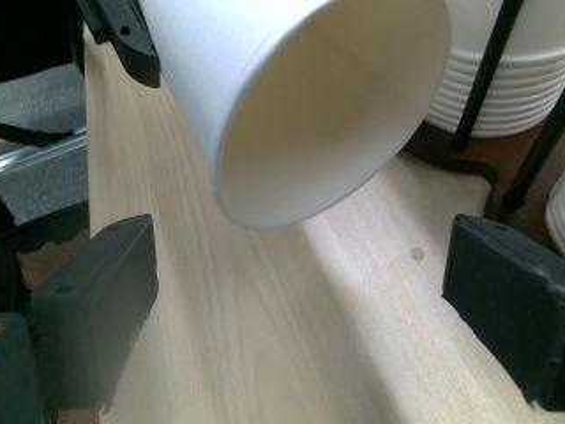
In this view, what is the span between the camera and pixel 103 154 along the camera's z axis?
239 millimetres

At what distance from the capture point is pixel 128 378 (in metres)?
0.16

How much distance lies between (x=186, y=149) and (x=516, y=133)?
0.582 ft

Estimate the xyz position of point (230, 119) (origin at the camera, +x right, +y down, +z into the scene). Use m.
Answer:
(-0.010, -0.018, 0.072)

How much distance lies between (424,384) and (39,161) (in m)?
1.35

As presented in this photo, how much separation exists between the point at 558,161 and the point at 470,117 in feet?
0.15

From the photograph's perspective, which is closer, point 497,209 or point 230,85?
point 230,85

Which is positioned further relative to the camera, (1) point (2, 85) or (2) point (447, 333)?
(1) point (2, 85)

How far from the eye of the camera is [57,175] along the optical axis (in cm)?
114.0

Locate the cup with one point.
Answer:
[290, 98]

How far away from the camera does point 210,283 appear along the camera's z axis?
178 millimetres

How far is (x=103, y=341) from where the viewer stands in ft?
0.19

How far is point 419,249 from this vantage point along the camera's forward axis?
6.89 inches

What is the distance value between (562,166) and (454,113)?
0.170 feet

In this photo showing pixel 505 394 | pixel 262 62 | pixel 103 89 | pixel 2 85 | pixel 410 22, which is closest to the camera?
pixel 262 62

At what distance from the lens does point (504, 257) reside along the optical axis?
0.08 meters

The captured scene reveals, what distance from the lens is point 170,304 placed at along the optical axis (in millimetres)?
174

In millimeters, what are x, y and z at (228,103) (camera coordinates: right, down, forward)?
(-10, -20, 71)
